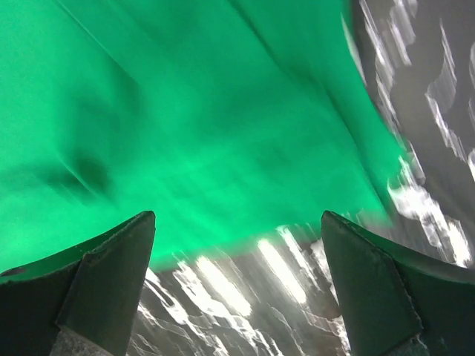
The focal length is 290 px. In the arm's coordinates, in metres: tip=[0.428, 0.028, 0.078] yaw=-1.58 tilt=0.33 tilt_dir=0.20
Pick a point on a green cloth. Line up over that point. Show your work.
Green cloth: pixel (223, 116)
Spot straight below the gripper: (244, 160)
Offset right in the image ≈ -0.013 m
Offset up in the image ≈ 0.032 m
Image right, in the arm's axes = (cos(yaw), sin(yaw)) = (cos(-1.58), sin(-1.58)) = (-0.009, -1.000)
Image up, in the arm's axes = (-sin(yaw), cos(yaw)) = (1.000, -0.009)
Move = offset right × image right + offset up × image up = -0.013 × (-0.009, -1.000) + 0.032 × (1.000, -0.009) = (0.032, 0.013) m
Target = tip + move = (0.428, 0.028) + (0.032, 0.013) = (0.460, 0.041) m
Length of the move = √(0.032² + 0.013²) = 0.035 m
Lined up before the move (within 0.02 m)? 0.035 ≥ 0.02, so no
